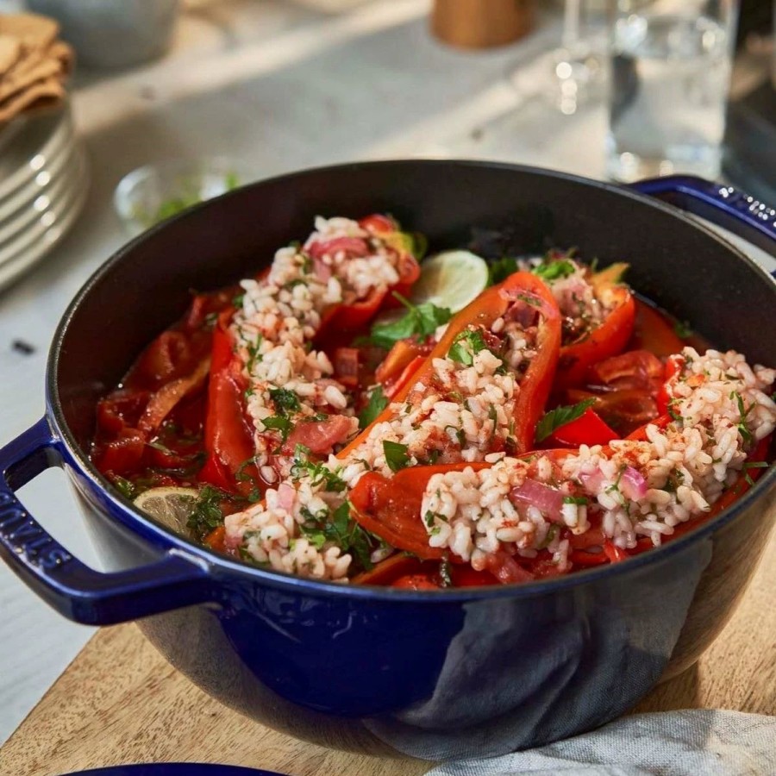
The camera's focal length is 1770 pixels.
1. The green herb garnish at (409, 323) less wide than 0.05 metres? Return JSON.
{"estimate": true}
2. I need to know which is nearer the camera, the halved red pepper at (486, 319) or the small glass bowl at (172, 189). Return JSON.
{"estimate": "halved red pepper"}
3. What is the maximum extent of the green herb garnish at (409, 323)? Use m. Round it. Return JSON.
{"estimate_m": 0.03}
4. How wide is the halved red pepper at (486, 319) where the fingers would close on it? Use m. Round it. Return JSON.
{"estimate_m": 0.05}
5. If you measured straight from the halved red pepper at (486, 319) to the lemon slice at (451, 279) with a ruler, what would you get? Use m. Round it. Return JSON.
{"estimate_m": 0.07}
